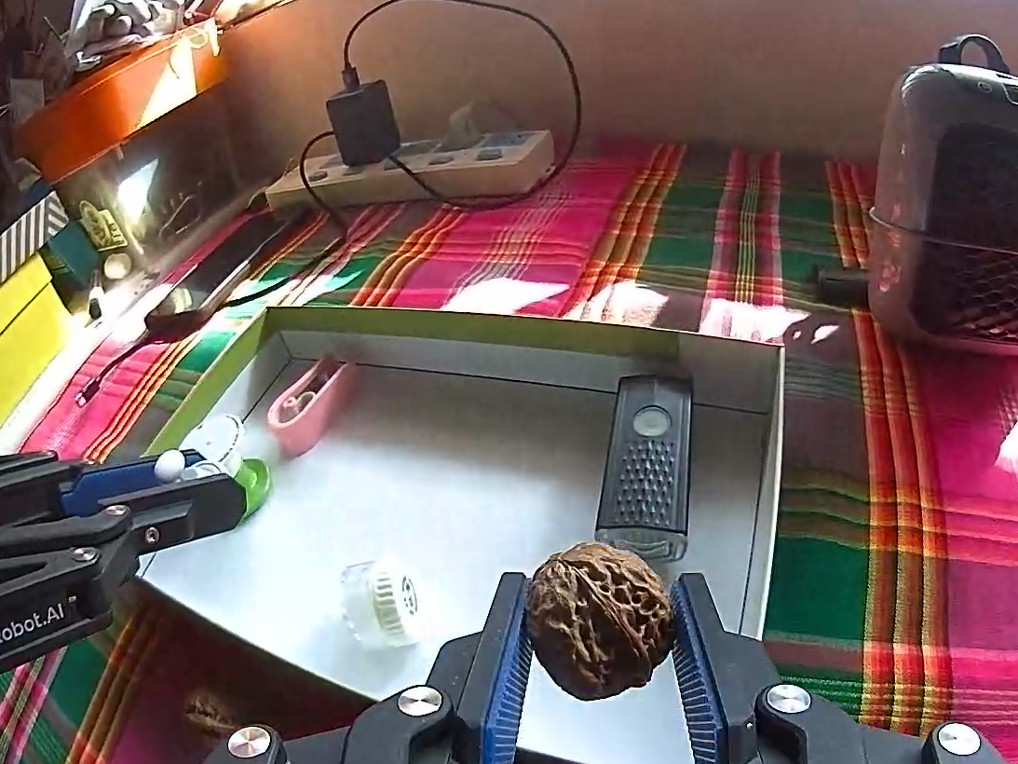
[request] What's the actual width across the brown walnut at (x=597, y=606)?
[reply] 2.7 centimeters.
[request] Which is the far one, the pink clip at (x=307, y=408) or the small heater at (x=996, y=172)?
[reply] The pink clip.
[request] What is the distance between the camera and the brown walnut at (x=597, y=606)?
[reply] 10.2 centimeters.
